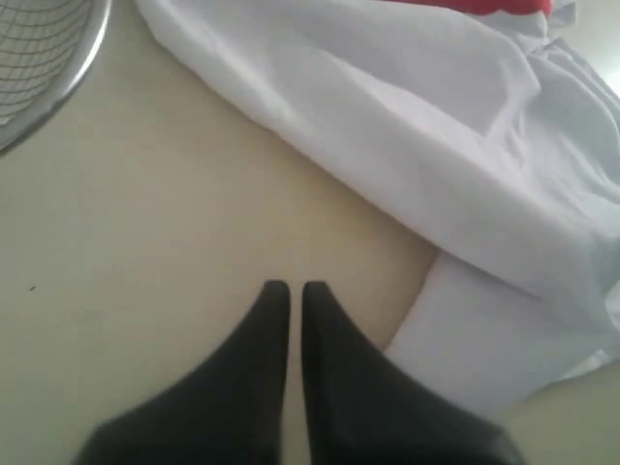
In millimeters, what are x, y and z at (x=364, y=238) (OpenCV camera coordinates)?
(32, 16, 267)

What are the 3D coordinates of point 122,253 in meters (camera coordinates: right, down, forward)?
(-0.080, 0.018, 0.206)

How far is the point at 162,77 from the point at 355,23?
0.11 m

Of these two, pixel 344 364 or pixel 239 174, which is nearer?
pixel 344 364

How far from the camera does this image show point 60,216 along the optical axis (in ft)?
0.66

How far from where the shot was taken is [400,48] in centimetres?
29.0

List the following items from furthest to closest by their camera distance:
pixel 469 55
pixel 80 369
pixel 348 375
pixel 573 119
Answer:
pixel 573 119 > pixel 469 55 > pixel 80 369 > pixel 348 375

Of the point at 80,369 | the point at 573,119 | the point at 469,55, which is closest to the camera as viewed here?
the point at 80,369

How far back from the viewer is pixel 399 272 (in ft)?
0.89

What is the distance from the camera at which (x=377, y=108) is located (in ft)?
0.91

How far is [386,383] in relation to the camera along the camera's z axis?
0.235ft

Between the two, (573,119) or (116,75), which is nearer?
(116,75)

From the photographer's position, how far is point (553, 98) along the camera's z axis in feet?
1.21

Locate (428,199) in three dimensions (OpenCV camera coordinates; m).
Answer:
(0.072, -0.007, 0.285)

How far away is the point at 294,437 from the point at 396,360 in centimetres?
6.6

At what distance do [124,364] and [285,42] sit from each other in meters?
0.19

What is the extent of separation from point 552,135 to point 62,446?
368 millimetres

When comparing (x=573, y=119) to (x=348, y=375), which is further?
(x=573, y=119)

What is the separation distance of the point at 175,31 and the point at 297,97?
71mm

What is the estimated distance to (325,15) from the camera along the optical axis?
10.82 inches

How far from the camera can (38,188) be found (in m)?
0.20

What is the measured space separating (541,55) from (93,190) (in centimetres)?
33.2

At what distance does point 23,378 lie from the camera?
17.7 centimetres
